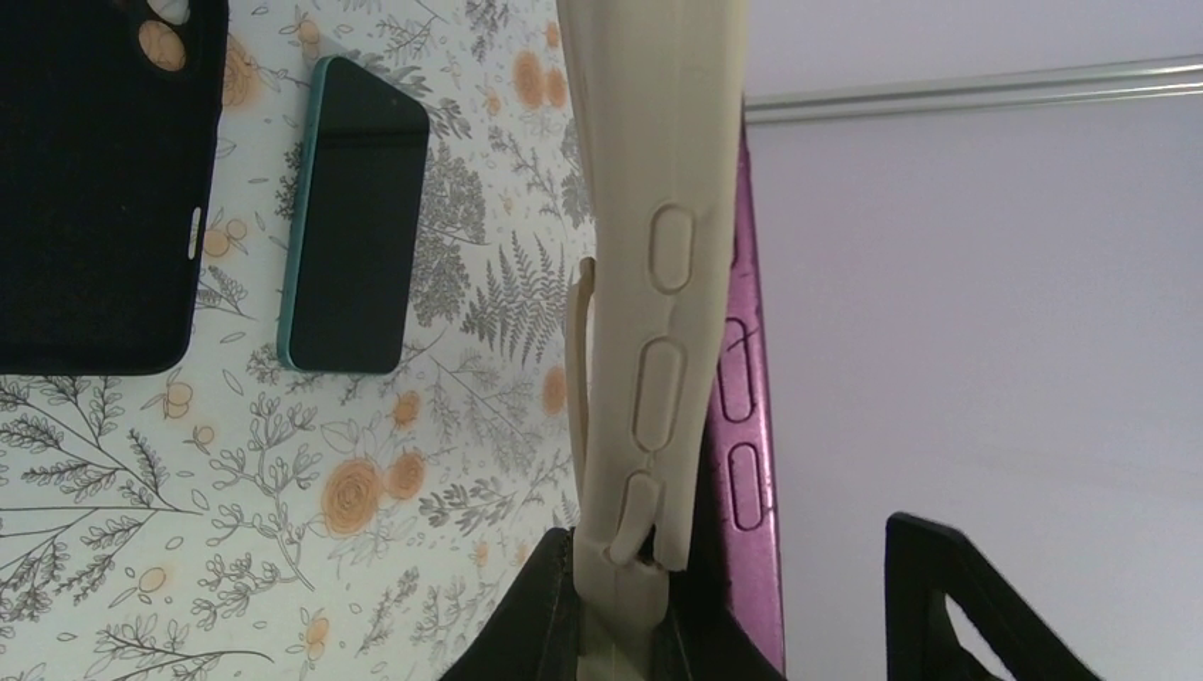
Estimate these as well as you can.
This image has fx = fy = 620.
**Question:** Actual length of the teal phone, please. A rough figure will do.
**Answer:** 15 cm

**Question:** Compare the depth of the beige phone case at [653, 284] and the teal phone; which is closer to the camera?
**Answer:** the beige phone case

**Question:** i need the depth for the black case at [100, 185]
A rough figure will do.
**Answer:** 20 cm

